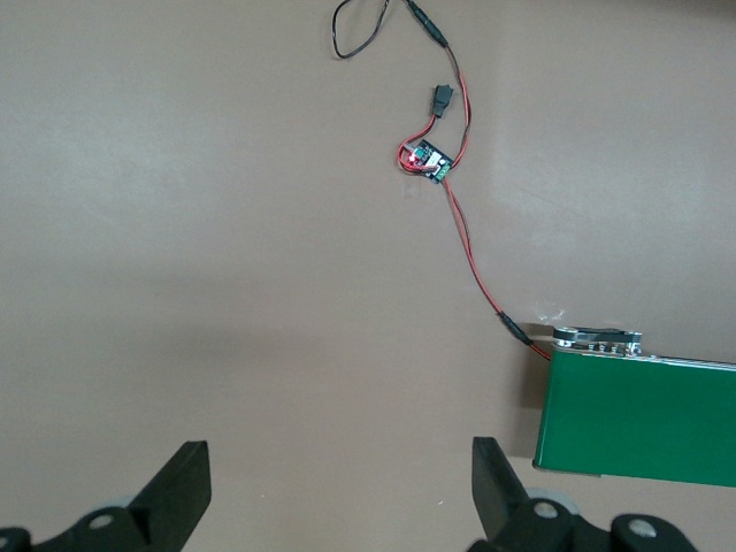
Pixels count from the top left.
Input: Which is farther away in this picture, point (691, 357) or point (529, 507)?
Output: point (691, 357)
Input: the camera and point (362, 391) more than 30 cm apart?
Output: yes
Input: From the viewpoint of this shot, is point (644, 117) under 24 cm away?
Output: no
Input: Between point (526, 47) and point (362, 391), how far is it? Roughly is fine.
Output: ~49 cm
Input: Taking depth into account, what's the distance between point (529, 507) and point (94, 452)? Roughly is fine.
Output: ~68 cm
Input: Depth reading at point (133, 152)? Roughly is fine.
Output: ~57 cm
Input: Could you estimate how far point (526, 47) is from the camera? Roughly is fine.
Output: ~55 cm
